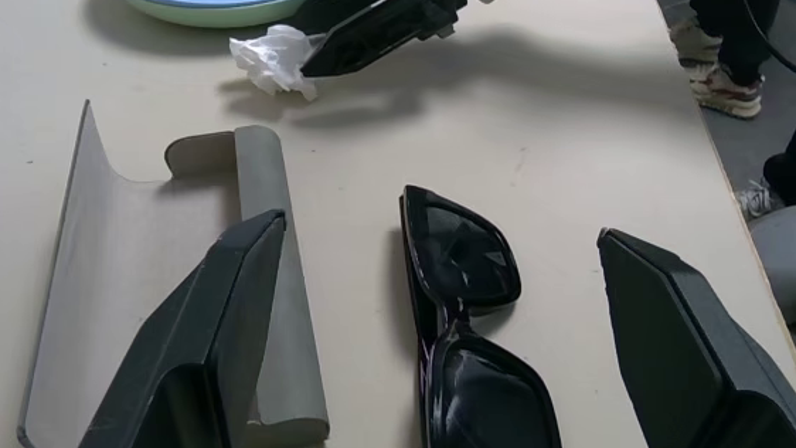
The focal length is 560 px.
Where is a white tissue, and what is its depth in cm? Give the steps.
Pixel: (272, 60)
Opposite edges: (240, 68), (305, 61)
Span in pixels = √((305 - 240)² + (68 - 61)²) = 65 px
True span ≈ 3.9 cm
Depth = focal length × true span / span in pixels = 560 × 3.9 / 65 = 33.6 cm
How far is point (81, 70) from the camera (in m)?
0.358
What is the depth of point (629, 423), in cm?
20.9
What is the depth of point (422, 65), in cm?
36.6
